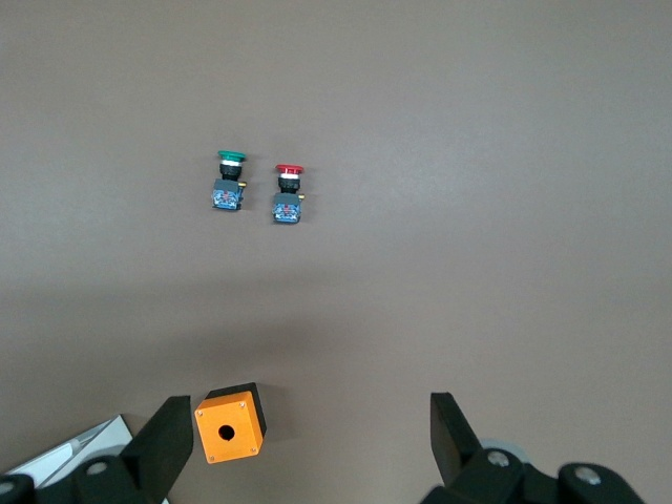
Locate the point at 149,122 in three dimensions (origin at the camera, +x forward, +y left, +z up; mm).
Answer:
(568, 266, 185)

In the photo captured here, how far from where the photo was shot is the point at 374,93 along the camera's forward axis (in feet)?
1.837

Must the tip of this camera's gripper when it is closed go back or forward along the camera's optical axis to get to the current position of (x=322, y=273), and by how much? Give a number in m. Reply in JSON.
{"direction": "forward", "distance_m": 0.423}

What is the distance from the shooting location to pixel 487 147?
0.565 m

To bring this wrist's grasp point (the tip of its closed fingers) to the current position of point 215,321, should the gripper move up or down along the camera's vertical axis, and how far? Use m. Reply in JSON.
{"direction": "down", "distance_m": 0.040}

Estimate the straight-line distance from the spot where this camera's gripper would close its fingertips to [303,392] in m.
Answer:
0.466

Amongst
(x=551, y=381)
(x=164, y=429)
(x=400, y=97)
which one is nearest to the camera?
(x=164, y=429)

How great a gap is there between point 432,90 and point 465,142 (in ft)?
0.278

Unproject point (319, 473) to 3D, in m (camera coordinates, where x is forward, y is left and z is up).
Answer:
(0.618, 0.029, -0.336)

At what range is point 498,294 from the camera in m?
0.586

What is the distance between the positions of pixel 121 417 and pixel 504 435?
580 mm

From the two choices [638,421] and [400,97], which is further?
[638,421]

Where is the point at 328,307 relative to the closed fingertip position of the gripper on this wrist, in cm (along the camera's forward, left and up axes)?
(42.7, 0.4, -1.8)

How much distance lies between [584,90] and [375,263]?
0.374 meters

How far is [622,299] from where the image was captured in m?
0.584

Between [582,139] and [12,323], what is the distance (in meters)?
0.868

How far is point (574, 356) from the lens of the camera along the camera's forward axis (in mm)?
593

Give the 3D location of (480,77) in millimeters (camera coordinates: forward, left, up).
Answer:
(555, -195, 243)

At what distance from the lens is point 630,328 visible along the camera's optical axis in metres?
0.587

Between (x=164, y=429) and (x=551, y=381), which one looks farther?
(x=551, y=381)

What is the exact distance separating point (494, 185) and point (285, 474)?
53.0cm

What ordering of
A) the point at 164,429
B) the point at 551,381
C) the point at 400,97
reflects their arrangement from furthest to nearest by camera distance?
1. the point at 551,381
2. the point at 400,97
3. the point at 164,429

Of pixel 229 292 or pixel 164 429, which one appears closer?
pixel 164 429

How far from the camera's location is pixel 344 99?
56.2cm

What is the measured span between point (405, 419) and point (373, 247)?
0.866 ft

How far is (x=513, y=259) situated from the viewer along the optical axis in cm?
58.1

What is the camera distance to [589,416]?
0.602 meters
